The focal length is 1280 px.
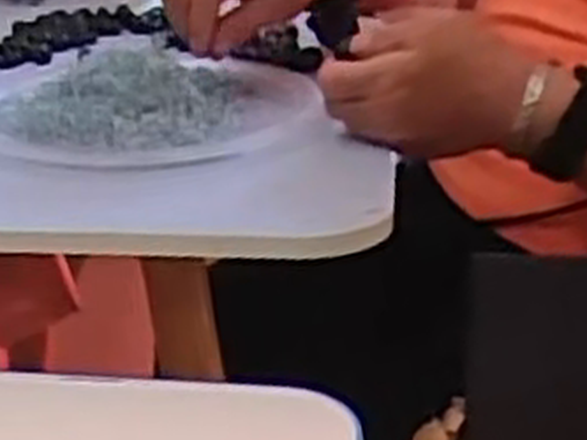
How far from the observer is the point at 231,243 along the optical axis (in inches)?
26.89

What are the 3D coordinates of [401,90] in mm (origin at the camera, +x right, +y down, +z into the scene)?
(62, -77, 779)

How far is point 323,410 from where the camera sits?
0.664 meters

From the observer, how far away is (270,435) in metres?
0.650

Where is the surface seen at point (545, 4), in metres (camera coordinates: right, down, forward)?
(0.163, -0.142, 0.883)

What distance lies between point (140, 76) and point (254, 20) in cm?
10.9

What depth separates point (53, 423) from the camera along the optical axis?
0.640m

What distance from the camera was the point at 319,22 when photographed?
952 mm

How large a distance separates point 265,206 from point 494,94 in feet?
0.527

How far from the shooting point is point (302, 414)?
664 mm

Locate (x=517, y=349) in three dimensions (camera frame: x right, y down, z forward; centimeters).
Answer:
(12.0, 7.1, 72.8)

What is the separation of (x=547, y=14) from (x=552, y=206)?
0.127 m

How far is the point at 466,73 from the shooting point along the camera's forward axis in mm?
778

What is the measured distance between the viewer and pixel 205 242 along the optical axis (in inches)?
26.84

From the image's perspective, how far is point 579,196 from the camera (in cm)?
87.1
